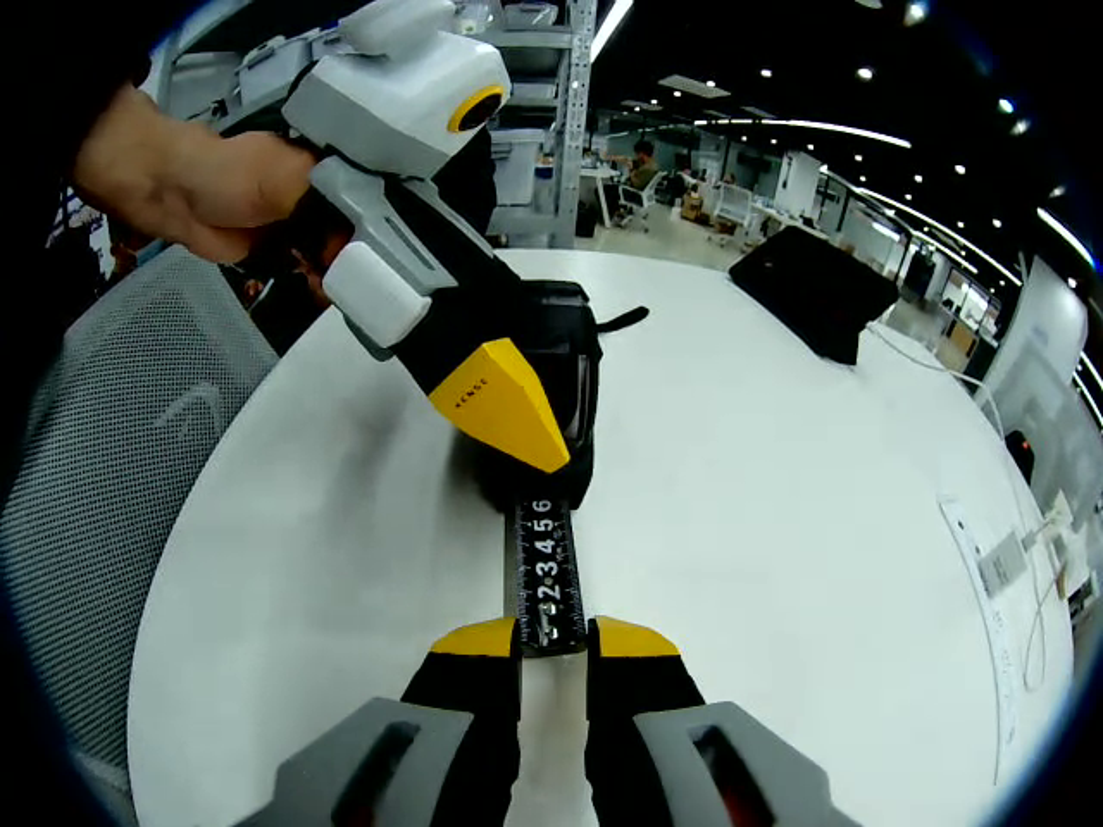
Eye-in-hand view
From the lens, the black tape measure at (548, 595) is about 12 cm away.
To grasp the black tape measure at (548, 595), the gripper must open about 2 cm.
